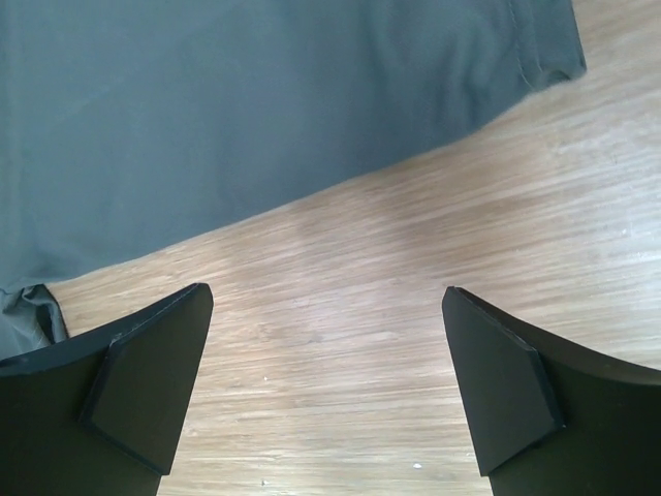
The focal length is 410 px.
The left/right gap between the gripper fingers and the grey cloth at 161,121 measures 4in left.
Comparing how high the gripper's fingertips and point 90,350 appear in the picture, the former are higher.
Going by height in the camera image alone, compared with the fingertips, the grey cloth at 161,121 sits higher.
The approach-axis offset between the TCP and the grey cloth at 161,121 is 5in.
